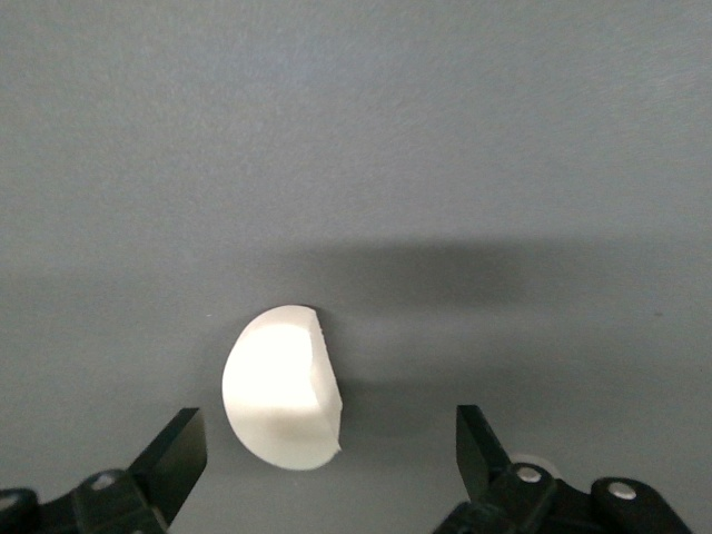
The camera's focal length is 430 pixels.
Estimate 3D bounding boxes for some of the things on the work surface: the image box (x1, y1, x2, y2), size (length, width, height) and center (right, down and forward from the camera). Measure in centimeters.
white plastic piece: [222, 306, 342, 469], [6.0, 4.2, 3.5], [-3.0, 5.0, 18.3] cm

